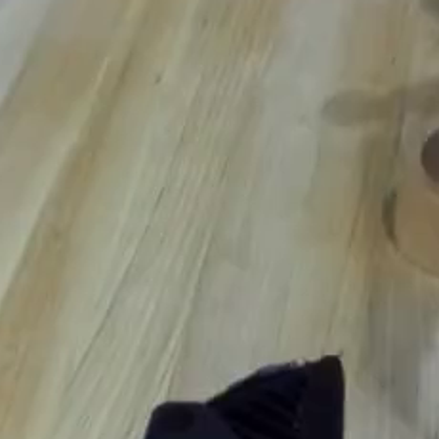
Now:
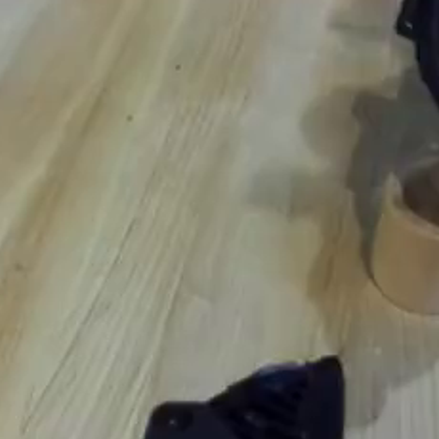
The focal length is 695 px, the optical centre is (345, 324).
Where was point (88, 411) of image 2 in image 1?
[125, 373]
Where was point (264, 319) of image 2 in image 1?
[288, 284]
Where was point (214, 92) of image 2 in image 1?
[241, 49]
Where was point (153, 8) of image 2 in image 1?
out of view
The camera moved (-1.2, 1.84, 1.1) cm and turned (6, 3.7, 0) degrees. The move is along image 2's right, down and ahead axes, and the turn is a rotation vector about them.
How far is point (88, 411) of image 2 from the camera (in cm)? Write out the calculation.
Match in image 1: (125, 373)
Lens distortion: small
Without the rotation = (125, 373) rotated by (-6, -3.7, 0) degrees = (71, 449)
Parallax in y = 449 - 411 = 38 px
Pixels from centre = 449 - 324 = 125 px
Depth = (focal length × move down - pixels from centre × move ahead) / parallax = (695 × 1.84 - 125 × 1.1) / 38 = (1278.8 - 137.5) / 38 = 1141.3 / 38 = 30.0 cm
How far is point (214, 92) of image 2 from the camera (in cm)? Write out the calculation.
Match in image 1: (241, 49)
Lens distortion: small
Without the rotation = (241, 49) rotated by (-6, -3.7, 0) degrees = (199, 127)
Parallax in y = 127 - 92 = 35 px
Pixels from centre = 127 - 324 = -197 px
Depth = (focal length × move down - pixels from centre × move ahead) / parallax = (695 × 1.84 - (-197) × 1.1) / 35 = (1278.8 - (-216.7)) / 35 = 1495.5 / 35 = 42.7 cm
